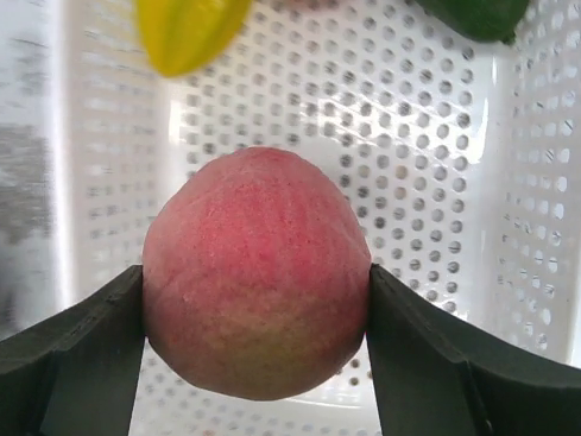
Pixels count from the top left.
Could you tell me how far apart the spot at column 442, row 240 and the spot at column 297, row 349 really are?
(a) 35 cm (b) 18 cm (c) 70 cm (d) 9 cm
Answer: (b) 18 cm
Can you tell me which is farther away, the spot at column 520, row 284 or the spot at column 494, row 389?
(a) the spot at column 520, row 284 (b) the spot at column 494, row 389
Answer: (a) the spot at column 520, row 284
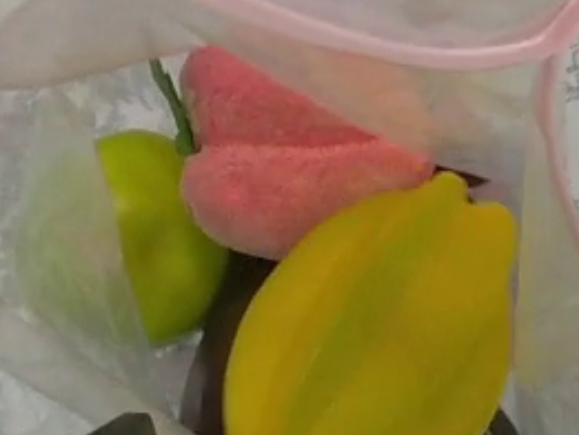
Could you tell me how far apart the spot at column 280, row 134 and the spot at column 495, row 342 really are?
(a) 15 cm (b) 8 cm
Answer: (b) 8 cm
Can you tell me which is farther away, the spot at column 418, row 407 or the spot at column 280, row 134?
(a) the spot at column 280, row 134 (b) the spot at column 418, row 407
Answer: (a) the spot at column 280, row 134
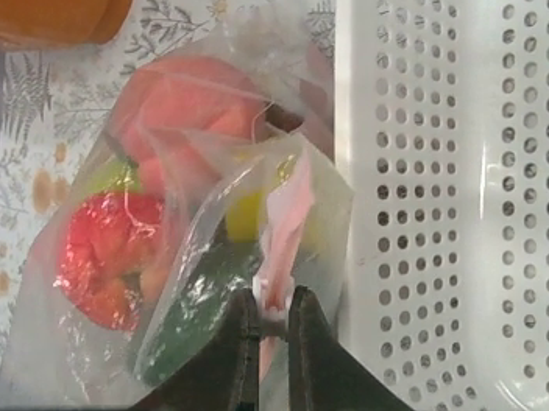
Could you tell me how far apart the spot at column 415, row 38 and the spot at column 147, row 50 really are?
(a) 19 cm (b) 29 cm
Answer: (b) 29 cm
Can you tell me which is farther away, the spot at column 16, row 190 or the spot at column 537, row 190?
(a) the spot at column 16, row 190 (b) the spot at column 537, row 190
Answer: (a) the spot at column 16, row 190
